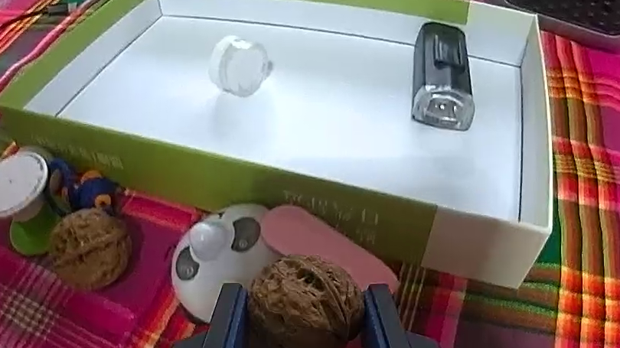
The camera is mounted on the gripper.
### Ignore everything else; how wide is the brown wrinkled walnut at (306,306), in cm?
2.7

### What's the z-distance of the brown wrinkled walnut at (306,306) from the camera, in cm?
10.6

